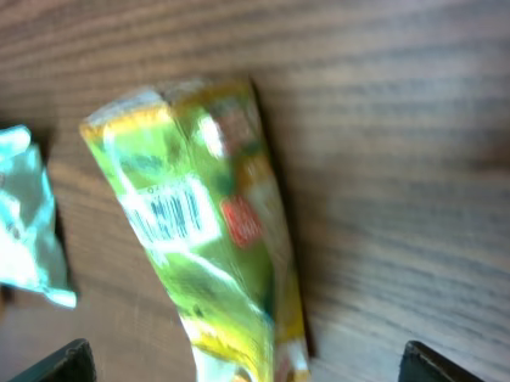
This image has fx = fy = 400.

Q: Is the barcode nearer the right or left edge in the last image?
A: Left.
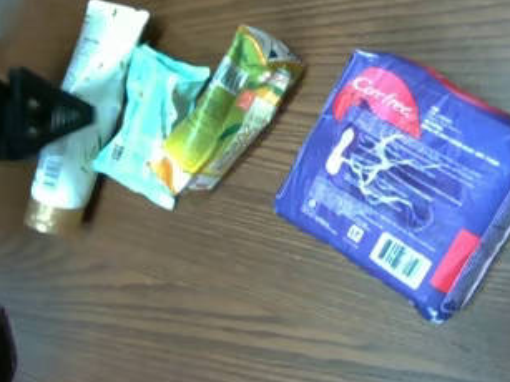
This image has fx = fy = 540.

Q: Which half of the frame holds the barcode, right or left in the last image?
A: Right.
